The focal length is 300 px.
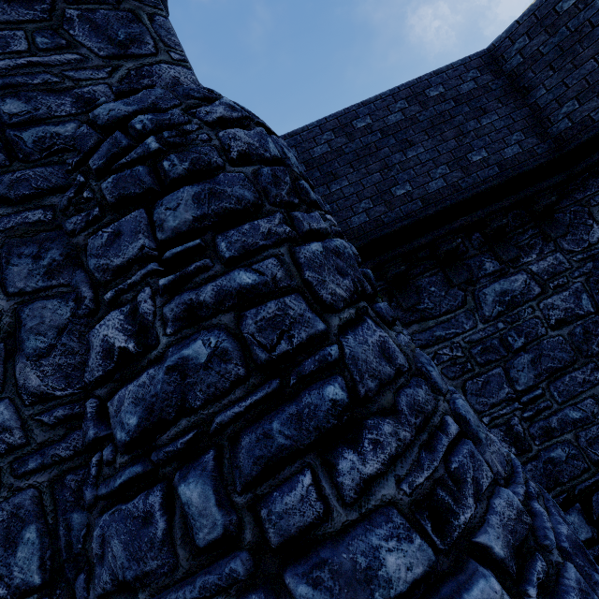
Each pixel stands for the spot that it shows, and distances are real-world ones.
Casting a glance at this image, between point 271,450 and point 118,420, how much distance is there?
104 centimetres

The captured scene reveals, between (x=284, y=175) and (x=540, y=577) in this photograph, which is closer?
(x=540, y=577)

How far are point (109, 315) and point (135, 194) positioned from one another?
98 cm

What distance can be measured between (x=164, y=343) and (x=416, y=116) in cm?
591

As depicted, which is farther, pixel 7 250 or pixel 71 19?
pixel 71 19

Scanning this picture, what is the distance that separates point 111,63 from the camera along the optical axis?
308 centimetres

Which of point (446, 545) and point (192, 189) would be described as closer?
point (446, 545)

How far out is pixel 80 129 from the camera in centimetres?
277

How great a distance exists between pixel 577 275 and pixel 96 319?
23.7 feet

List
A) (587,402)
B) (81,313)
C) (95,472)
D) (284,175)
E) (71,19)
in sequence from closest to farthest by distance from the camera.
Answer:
(95,472) → (81,313) → (284,175) → (71,19) → (587,402)

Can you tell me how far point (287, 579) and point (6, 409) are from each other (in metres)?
2.13

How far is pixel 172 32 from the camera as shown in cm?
353

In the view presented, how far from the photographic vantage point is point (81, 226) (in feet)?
8.02

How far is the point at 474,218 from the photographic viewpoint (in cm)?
518

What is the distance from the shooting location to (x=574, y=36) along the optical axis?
4988 mm

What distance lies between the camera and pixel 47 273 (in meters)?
2.36

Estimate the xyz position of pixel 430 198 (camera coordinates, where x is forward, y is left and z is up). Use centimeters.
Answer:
(519, -226, 174)

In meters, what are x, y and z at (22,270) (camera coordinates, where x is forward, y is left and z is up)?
(2.33, 2.15, 0.23)

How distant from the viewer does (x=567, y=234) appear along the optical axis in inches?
217

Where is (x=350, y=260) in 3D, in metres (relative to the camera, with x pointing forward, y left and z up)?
(2.71, -0.46, 0.35)

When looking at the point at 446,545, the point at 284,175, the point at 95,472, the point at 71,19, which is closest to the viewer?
the point at 446,545

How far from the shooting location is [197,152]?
2.59 meters

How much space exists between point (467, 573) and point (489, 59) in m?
7.78
